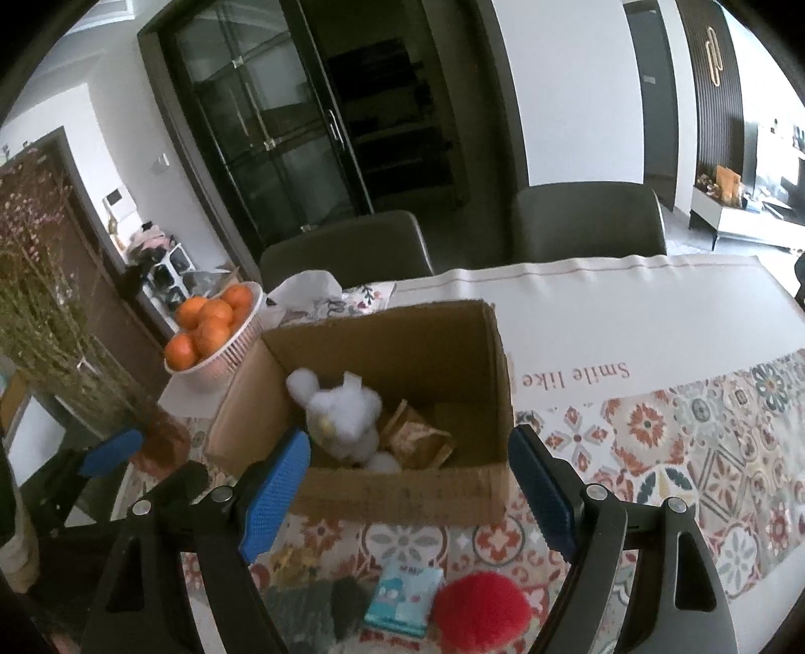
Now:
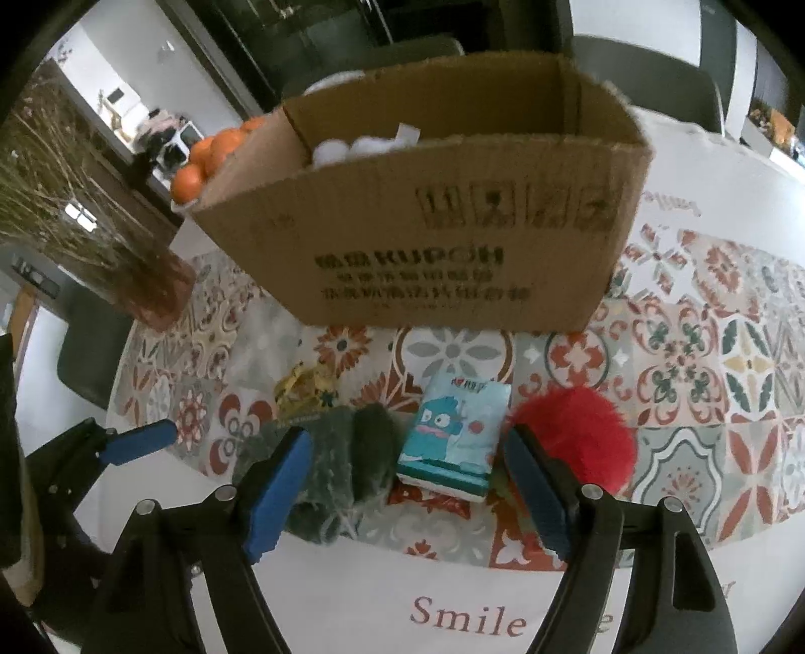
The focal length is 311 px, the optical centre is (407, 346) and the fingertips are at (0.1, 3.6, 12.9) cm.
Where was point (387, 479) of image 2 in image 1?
[358, 628]
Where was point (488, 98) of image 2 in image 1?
[425, 343]
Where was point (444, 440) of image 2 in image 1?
[394, 606]
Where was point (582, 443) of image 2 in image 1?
[482, 616]
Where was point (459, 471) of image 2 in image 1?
[405, 625]
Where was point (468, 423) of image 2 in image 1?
[410, 596]
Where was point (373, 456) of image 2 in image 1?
[348, 614]
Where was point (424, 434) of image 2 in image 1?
[380, 603]
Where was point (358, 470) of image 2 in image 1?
[338, 622]
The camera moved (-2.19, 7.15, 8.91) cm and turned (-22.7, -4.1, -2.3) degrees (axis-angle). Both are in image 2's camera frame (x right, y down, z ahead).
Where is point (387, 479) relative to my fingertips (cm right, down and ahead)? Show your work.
Match in image 1: (358, 628)
Lens distortion: too large to triangulate
Depth by eye ≈ 16.3 cm
Right of the camera ≈ -1.1 cm
Down from the camera ≈ 7.4 cm
From the fingertips = (right, down, depth) − fingertips = (-1.1, 7.4, 16.3) − (0.1, 3.6, 12.9) = (-1.2, 3.8, 3.4) cm
Is that point where the fingertips would close? no
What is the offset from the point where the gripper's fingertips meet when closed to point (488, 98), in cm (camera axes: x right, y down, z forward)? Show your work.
Match in image 1: (425, 343)
Lens distortion: too large to triangulate
Depth by eye ≈ 16.7 cm
Right of the camera ≈ 6.0 cm
Down from the camera ≈ -18.1 cm
From the fingertips = (right, down, depth) − fingertips = (6.0, -18.1, 16.7) − (0.1, 3.6, 12.9) = (5.9, -21.7, 3.8) cm
Is that point where the fingertips would close? no
